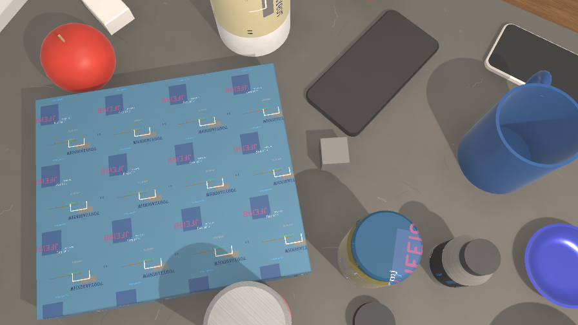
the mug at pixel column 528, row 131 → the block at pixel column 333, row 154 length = 21.2 centimeters
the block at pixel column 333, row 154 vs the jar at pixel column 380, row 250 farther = The block
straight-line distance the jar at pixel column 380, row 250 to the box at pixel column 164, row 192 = 21.5 centimeters
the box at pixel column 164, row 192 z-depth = 44.2 centimeters
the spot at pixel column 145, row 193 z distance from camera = 44.2 centimeters
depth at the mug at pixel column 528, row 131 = 48.6 centimeters
